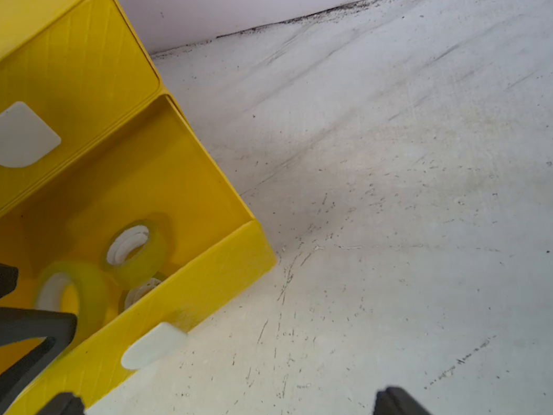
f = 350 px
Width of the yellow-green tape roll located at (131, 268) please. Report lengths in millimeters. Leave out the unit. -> 44
